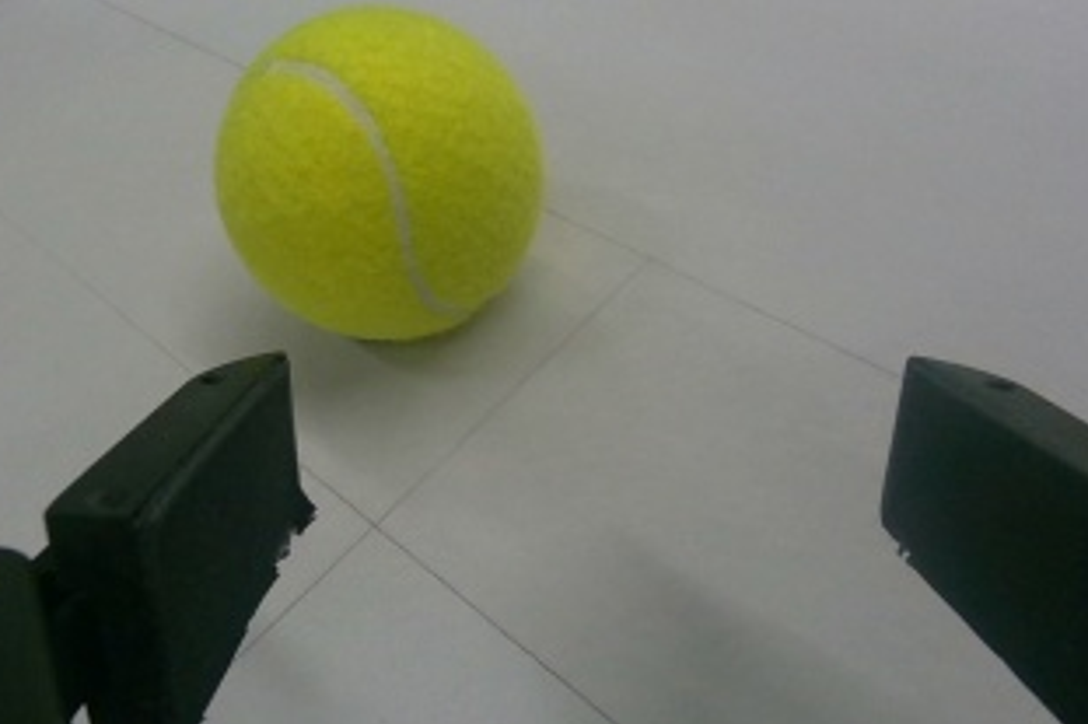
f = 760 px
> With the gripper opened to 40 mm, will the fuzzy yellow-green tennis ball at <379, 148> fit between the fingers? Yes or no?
No
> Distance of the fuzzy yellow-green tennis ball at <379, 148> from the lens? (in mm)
About 130 mm from the camera.
